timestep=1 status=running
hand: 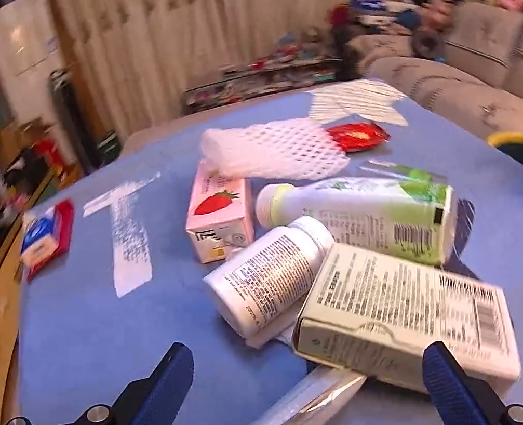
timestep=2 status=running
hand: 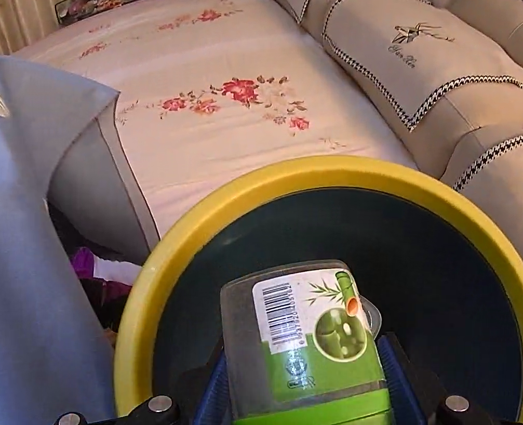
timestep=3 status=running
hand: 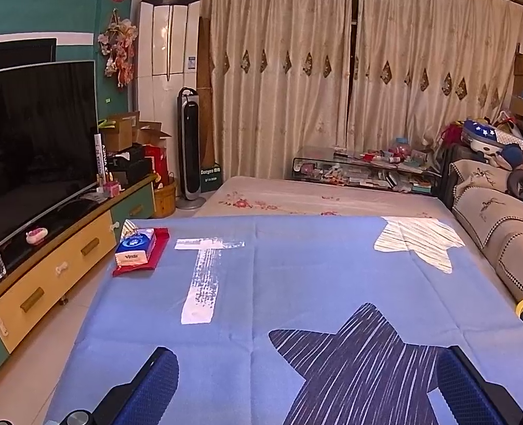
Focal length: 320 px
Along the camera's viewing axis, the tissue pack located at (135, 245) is 44 cm out.
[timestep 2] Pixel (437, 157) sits 69 cm from the camera.
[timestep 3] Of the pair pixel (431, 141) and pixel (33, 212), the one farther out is pixel (431, 141).
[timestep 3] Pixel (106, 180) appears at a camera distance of 193 cm.
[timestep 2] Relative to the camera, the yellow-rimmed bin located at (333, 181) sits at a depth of 18 cm.
